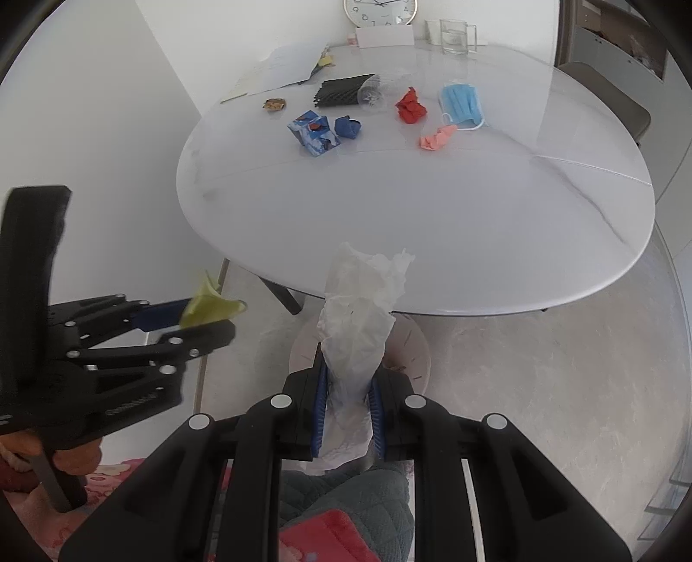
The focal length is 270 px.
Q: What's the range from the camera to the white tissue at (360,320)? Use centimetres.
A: 9.5 centimetres
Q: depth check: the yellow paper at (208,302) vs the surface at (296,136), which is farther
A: The surface at (296,136)
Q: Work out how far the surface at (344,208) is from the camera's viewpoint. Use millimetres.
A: 315 millimetres
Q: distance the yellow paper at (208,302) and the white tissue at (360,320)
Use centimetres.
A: 11.5 centimetres
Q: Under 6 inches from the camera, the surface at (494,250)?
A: No
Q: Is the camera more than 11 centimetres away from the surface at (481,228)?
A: Yes
